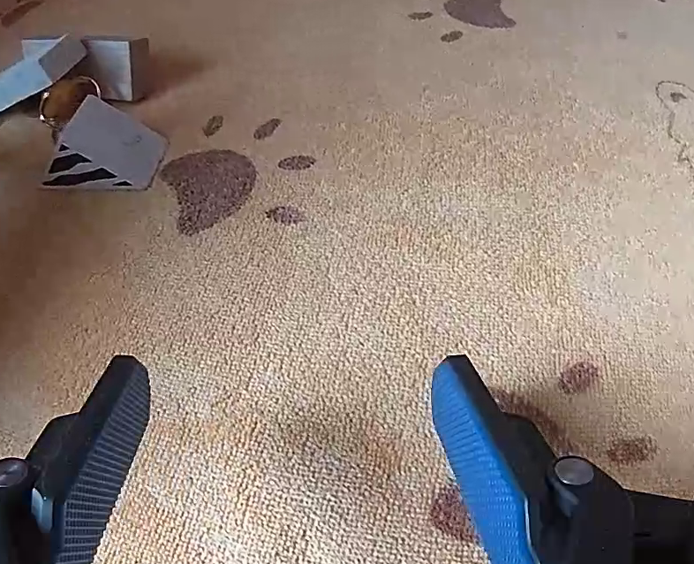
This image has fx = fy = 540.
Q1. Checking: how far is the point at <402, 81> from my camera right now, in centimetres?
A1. 22.9 centimetres

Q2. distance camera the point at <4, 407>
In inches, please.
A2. 6.0 inches

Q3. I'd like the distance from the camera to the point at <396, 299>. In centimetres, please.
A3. 16.7 centimetres

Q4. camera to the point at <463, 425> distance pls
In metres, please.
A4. 0.102 metres

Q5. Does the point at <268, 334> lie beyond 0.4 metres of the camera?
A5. no

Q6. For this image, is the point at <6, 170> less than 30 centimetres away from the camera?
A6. yes

